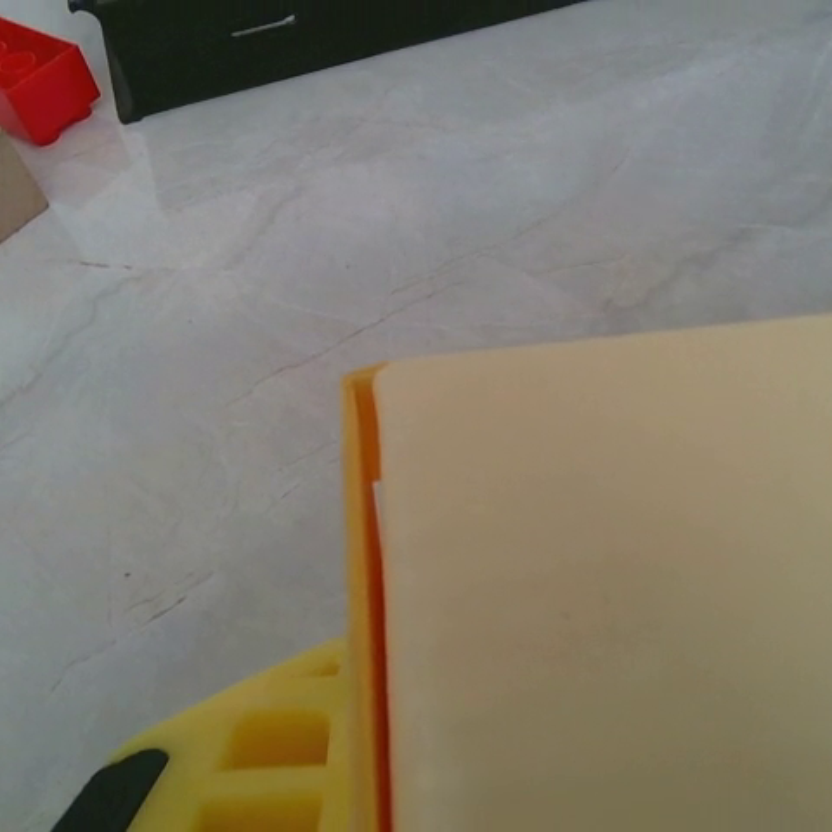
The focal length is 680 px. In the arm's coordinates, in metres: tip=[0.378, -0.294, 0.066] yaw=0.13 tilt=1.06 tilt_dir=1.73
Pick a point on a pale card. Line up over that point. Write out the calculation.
Pale card: pixel (669, 590)
Going straight down, the gripper lands at: (404, 675)
Gap right in the image ≈ 0.024 m
Gap up in the image ≈ -0.003 m
Image right, in the arm's axes = (cos(yaw), sin(yaw)) = (cos(0.13), sin(0.13)) = (0.992, 0.130)
Image up, in the arm's axes = (-sin(yaw), cos(yaw)) = (-0.130, 0.992)
Move = gap right × image right + gap up × image up = 0.024 × (0.992, 0.130) + (-0.003) × (-0.130, 0.992) = (0.024, 0.000) m
New position = tip + move = (0.378, -0.294) + (0.024, 0.000) = (0.402, -0.294) m
Distance to move = √(0.024² + 0.000²) = 0.024 m
Lined up before moving (within 0.02 m)? 0.024 ≥ 0.02, so no
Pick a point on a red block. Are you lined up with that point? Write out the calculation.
Red block: pixel (0, 70)
Going straight down, the gripper lands at: (404, 675)
Gap right in the image ≈ -0.138 m
Gap up in the image ≈ 0.206 m
Image right, in the arm's axes = (cos(yaw), sin(yaw)) = (cos(0.13), sin(0.13)) = (0.992, 0.130)
Image up, in the arm's axes = (-sin(yaw), cos(yaw)) = (-0.130, 0.992)
Move = gap right × image right + gap up × image up = -0.138 × (0.992, 0.130) + 0.206 × (-0.130, 0.992) = (-0.164, 0.186) m
New position = tip + move = (0.378, -0.294) + (-0.164, 0.186) = (0.214, -0.108) m
Distance to move = √((-0.164)² + 0.186²) = 0.248 m
Lined up (within 0.02 m)? 0.248 ≥ 0.02, so no
